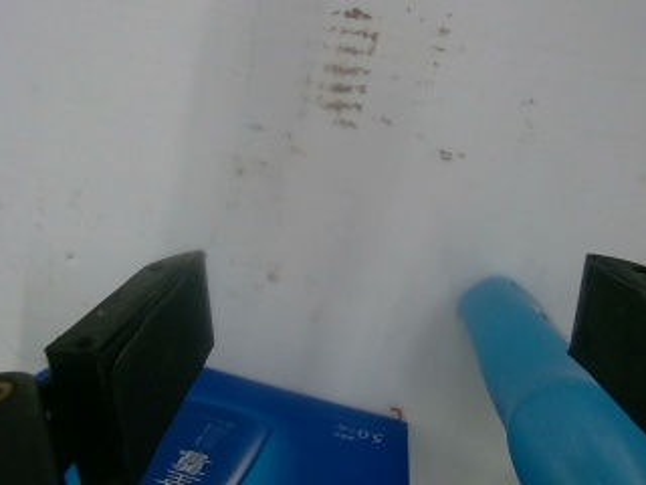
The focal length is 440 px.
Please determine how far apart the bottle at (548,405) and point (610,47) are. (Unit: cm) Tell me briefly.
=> The segment joining the bottle at (548,405) and point (610,47) has a length of 22.1 cm.
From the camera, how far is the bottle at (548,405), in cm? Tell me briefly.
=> The distance from the camera to the bottle at (548,405) is 15.6 cm.
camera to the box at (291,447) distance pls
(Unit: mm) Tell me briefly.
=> Seen from the camera, the box at (291,447) lies at a depth of 272 mm.
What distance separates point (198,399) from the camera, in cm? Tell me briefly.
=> The estimated depth of point (198,399) from the camera is 29.8 cm.
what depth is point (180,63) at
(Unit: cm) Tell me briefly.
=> The distance from the camera to point (180,63) is 29.5 cm.
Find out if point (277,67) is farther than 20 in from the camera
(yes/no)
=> no
